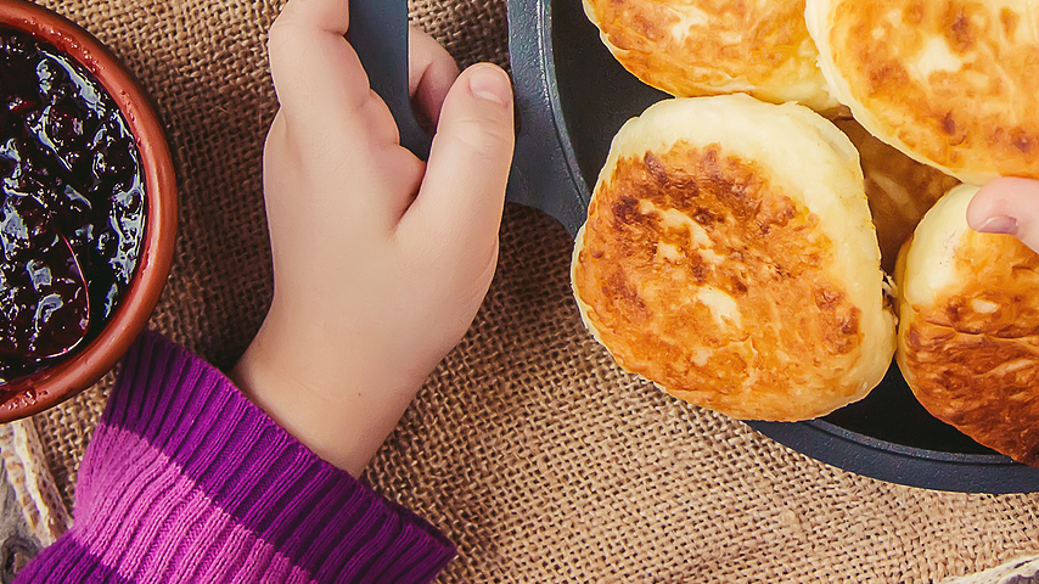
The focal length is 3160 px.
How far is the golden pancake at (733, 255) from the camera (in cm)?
66.5
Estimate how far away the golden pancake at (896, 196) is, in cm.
68.5
